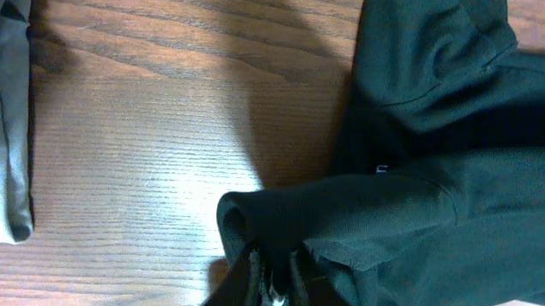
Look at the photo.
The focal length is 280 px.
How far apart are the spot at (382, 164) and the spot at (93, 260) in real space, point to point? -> 244 millimetres.
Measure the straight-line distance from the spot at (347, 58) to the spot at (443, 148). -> 104 millimetres.
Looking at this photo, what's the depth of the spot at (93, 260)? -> 228 millimetres.
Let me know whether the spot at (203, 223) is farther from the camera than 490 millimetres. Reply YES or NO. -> NO.
